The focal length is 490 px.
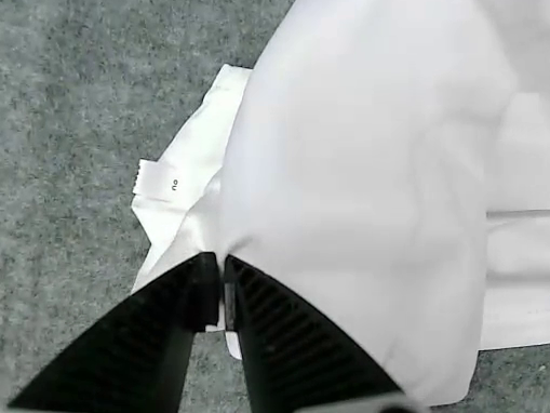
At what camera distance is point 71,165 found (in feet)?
0.664

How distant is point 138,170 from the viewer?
20.2 centimetres

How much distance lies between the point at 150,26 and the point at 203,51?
0.023 m

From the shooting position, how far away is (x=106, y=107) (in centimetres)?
19.9

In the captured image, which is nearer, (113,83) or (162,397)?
(162,397)

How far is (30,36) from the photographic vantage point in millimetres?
188

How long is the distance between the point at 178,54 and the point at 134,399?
0.495 feet

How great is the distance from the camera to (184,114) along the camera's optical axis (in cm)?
20.5

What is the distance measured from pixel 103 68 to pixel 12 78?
3.6cm

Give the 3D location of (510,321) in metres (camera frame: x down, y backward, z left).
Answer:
(0.048, -0.219, -0.099)

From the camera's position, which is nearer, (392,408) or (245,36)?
(392,408)

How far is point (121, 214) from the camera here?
209 mm

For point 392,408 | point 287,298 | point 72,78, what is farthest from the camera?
point 72,78

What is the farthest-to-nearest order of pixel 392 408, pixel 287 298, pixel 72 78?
pixel 72 78 → pixel 287 298 → pixel 392 408

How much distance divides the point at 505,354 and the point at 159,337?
0.197 metres

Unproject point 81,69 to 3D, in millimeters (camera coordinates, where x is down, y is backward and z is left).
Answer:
(-56, -194, 79)

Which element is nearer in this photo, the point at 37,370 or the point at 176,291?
the point at 176,291

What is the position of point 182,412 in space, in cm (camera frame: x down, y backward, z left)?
(9.5, -22.9, 4.3)

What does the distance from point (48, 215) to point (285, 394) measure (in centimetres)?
15.9

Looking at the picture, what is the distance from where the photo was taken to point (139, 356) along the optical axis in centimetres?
9.2

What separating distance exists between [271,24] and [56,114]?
96mm

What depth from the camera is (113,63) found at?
0.195 m

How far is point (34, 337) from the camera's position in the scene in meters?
0.216
